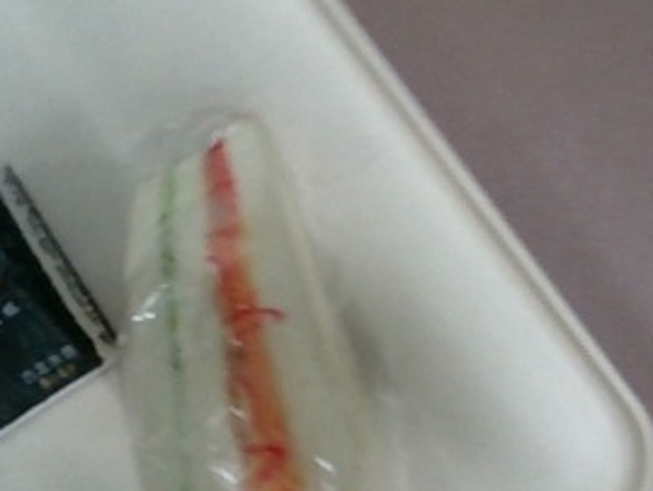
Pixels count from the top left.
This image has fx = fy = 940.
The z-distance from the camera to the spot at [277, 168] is 11.9 in.
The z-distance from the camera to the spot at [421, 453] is 12.0 in.
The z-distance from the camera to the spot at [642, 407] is 11.7 in.
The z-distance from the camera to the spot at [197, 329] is 10.0 in.
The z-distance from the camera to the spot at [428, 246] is 12.0 in.
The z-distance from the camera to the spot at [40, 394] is 11.5 in.
